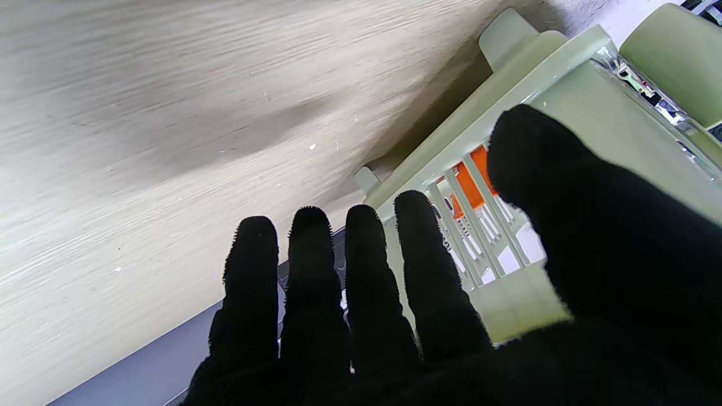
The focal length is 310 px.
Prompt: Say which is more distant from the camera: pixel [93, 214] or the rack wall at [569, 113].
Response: the rack wall at [569, 113]

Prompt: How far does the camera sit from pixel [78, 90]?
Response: 9.3 centimetres

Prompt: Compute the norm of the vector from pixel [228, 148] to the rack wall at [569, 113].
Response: 20.2 centimetres

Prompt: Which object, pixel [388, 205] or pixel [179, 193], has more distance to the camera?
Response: pixel [388, 205]

